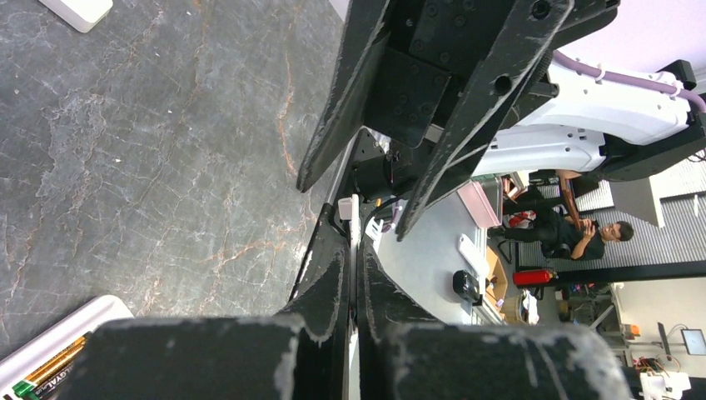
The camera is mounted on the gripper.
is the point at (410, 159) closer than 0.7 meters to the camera Yes.
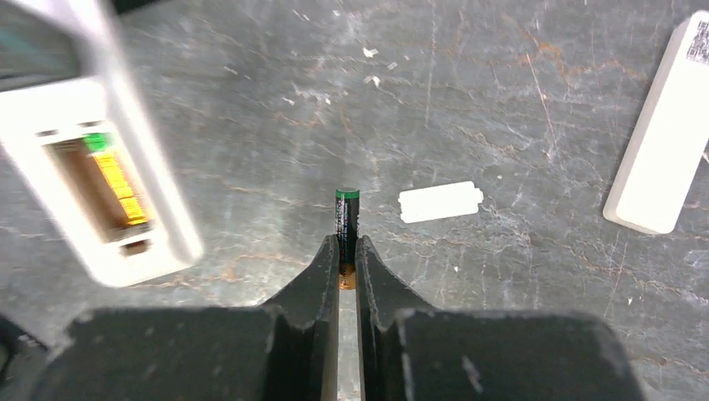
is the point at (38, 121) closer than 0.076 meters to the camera No.
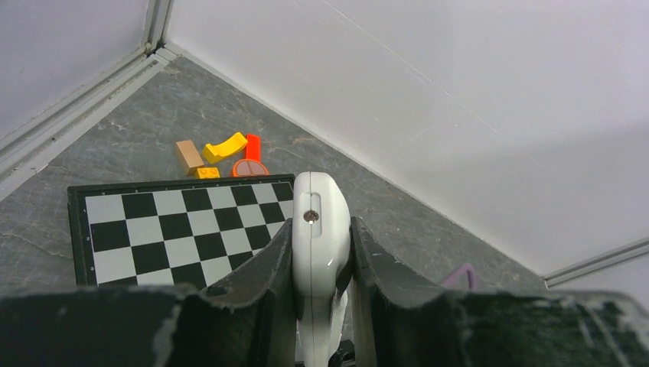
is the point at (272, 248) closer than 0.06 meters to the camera No.
